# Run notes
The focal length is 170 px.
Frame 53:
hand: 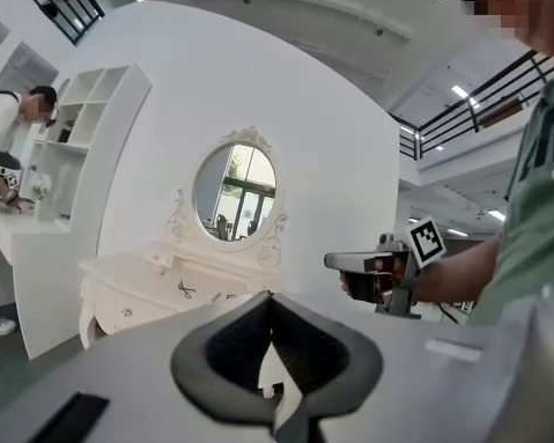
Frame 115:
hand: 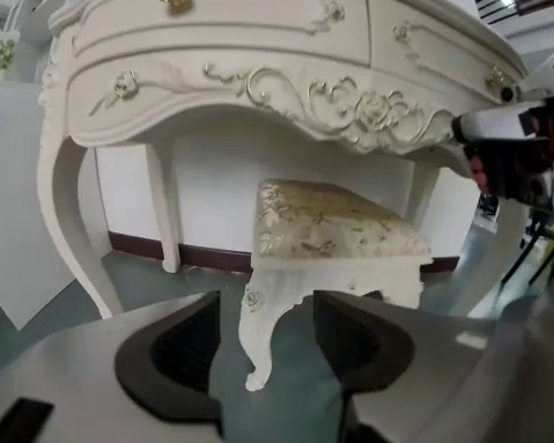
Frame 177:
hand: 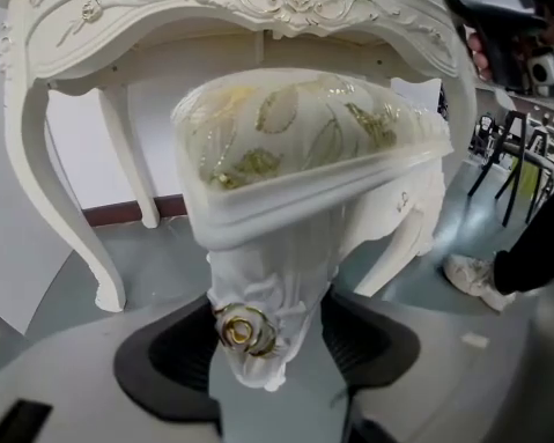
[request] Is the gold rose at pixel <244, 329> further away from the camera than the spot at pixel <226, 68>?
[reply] no
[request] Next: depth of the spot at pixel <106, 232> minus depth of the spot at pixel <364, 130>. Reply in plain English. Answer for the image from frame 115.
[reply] 49.6 centimeters behind.
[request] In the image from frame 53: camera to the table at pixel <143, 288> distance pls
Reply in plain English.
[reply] That's 52.1 centimeters.
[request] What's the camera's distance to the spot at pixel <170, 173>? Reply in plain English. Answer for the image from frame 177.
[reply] Somewhere near 59.6 centimeters.
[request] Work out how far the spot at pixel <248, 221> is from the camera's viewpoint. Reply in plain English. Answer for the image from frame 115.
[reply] Close to 64.1 centimeters.
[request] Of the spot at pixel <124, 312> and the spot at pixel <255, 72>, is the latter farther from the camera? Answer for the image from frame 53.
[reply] yes
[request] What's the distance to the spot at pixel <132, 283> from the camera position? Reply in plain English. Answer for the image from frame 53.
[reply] 52.4 centimeters.
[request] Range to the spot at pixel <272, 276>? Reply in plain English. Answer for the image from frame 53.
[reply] Estimated at 90.2 centimeters.
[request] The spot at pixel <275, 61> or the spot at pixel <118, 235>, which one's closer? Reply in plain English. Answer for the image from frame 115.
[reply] Pretty sure it's the spot at pixel <275, 61>.
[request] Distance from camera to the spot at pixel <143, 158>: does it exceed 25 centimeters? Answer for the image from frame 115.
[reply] yes
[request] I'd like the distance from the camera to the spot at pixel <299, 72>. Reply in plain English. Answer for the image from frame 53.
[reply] 100.4 centimeters or so.
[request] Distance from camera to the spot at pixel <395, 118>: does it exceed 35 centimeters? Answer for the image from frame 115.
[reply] no
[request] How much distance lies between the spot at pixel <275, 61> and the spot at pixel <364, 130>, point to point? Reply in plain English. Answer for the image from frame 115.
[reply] Close to 10.7 centimeters.
